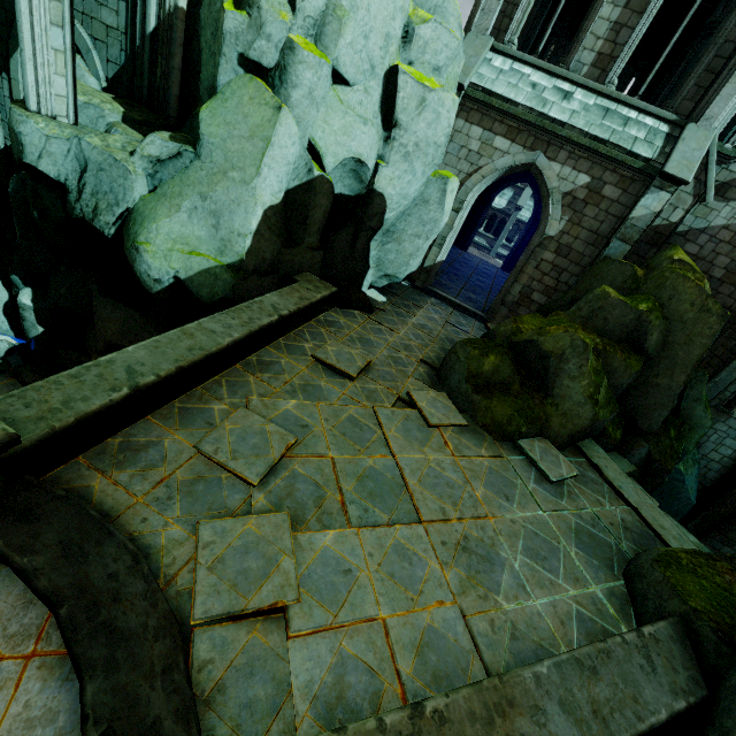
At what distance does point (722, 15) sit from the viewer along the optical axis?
1123 cm

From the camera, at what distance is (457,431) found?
7387mm

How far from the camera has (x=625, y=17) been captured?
1012cm

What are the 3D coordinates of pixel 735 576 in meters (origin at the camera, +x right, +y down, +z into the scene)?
(5.44, 3.09, 5.45)

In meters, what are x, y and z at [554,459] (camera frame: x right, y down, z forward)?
(3.88, 1.90, 7.64)

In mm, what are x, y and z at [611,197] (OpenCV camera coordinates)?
(7384, -5184, 11172)

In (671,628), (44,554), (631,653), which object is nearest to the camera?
(44,554)

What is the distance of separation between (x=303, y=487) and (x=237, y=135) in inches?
272

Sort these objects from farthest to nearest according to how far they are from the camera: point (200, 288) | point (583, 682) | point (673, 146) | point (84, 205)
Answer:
point (673, 146) > point (84, 205) > point (200, 288) > point (583, 682)

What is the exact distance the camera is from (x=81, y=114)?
30.6 ft

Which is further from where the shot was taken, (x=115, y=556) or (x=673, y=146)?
(x=673, y=146)

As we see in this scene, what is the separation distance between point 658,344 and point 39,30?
51.2ft

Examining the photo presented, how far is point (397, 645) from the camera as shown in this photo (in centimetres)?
388

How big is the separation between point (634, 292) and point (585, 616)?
8615 millimetres

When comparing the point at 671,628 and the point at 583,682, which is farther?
the point at 671,628

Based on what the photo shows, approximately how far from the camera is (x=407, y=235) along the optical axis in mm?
10922

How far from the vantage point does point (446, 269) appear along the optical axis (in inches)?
702

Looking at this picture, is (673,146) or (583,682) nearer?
(583,682)

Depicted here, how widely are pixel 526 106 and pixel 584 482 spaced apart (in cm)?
1059

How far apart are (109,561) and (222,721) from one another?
1.74 metres

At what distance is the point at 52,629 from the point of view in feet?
10.3

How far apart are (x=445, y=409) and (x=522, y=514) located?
2.41 m

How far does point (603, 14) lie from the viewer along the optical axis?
10.2 metres
